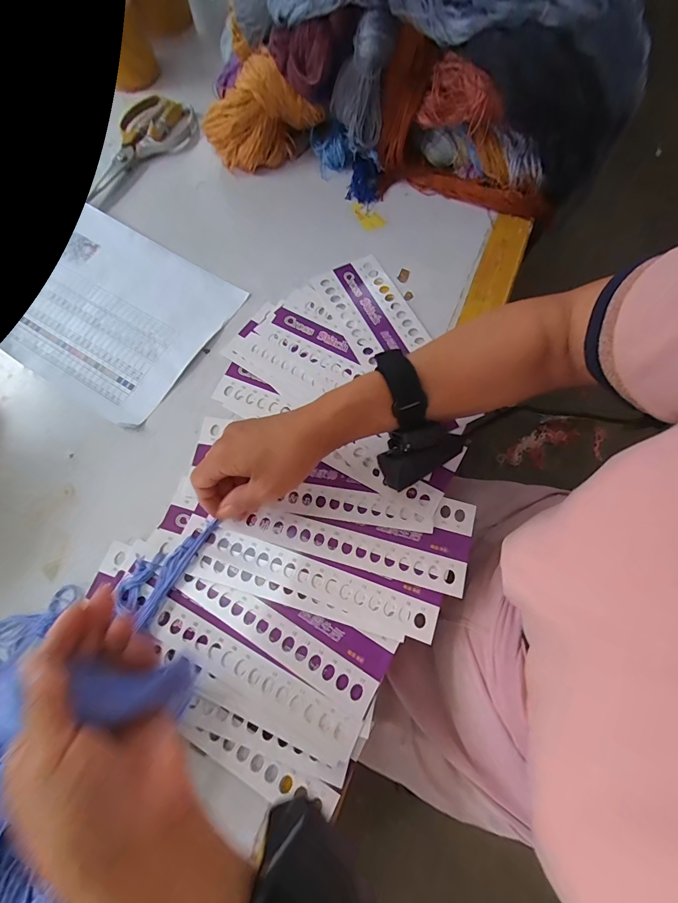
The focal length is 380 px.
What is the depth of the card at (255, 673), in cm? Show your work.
Endpoints: (154, 622), (352, 750)
Physical size ≈ 19.6 cm
Size in the image = √((352 - 154)² + (750 - 622)²) = 236 px
Depth = focal length · physical size / size in the image = 380 · 19.6 / 236 = 31.6 cm
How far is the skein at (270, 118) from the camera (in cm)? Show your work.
Endpoints: (223, 165), (298, 94)
Physical size ≈ 13.3 cm
Size in the image = √((298 - 223)² + (165 - 94)²) = 103 px
Depth = focal length · physical size / size in the image = 380 · 13.3 / 103 = 49.1 cm
